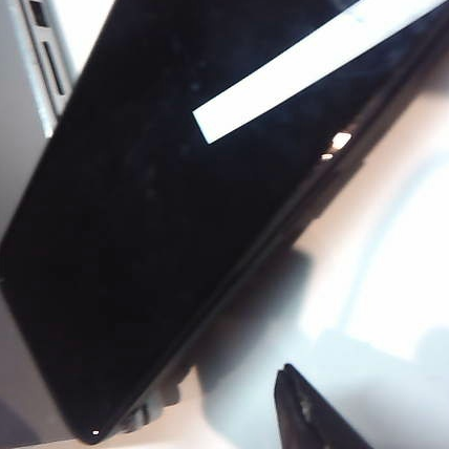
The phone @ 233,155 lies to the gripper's right.
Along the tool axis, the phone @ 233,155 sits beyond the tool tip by 28 millimetres.
